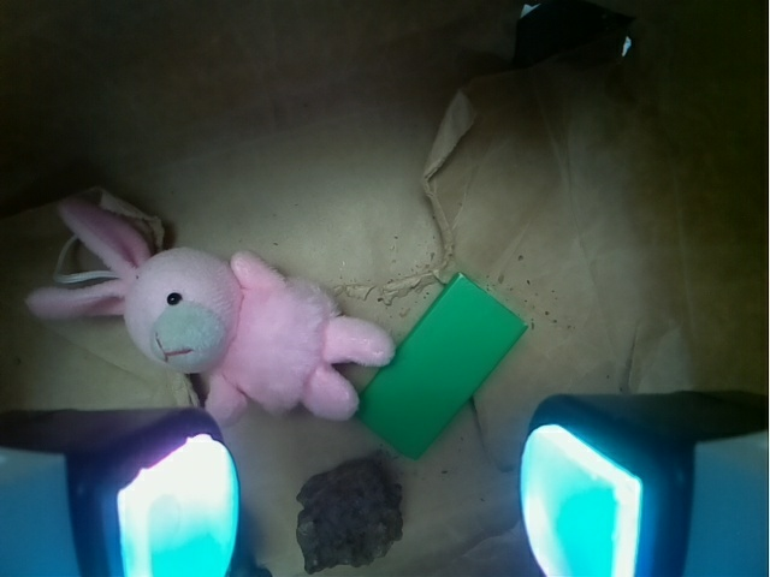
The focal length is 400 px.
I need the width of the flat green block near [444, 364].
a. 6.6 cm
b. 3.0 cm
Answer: b. 3.0 cm
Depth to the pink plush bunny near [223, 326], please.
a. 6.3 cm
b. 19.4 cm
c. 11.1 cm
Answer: c. 11.1 cm
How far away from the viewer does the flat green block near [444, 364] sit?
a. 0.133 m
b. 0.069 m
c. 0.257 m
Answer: a. 0.133 m
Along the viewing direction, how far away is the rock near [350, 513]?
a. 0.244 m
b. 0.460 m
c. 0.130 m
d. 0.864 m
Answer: c. 0.130 m
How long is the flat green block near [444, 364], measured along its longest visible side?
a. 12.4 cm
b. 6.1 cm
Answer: b. 6.1 cm
